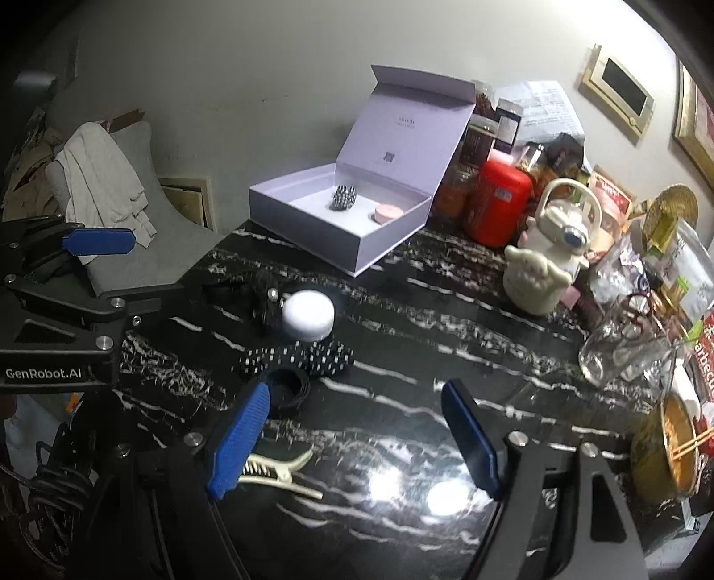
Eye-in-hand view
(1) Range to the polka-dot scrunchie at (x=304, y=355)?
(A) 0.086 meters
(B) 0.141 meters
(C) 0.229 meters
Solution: C
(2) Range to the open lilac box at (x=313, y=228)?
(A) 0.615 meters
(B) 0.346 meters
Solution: B
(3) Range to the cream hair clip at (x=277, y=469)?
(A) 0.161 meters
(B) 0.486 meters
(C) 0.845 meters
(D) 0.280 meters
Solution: A
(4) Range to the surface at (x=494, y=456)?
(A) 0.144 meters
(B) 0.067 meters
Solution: B
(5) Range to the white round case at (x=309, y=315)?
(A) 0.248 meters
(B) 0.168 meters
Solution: A
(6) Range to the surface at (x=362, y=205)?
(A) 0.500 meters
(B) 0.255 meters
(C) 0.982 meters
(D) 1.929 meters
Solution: A
